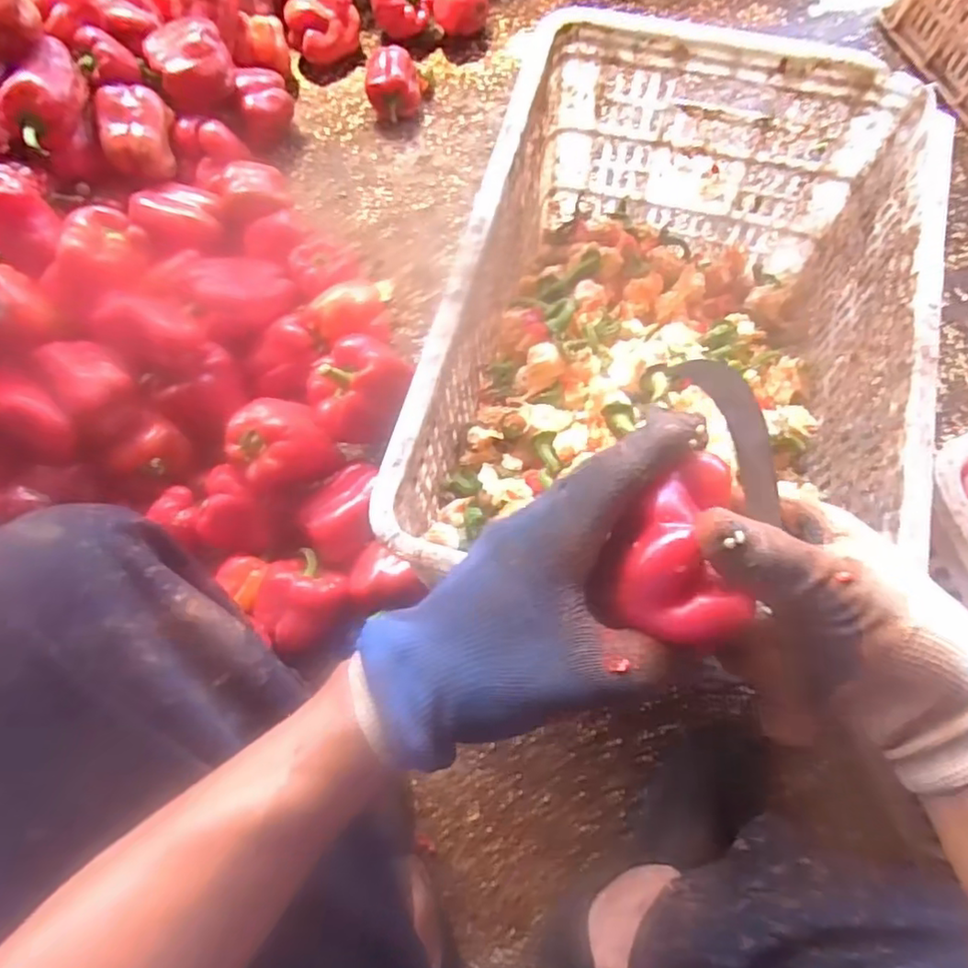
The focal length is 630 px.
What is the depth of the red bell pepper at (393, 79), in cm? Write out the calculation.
Edge pixels: (393, 44), (393, 123)
True size ≈ 11.7 cm
Size in the image = 123 - 44 = 79 px
Distance from the camera = focal length · true size / size in the image = 630 · 11.7 / 79 = 93.3 cm
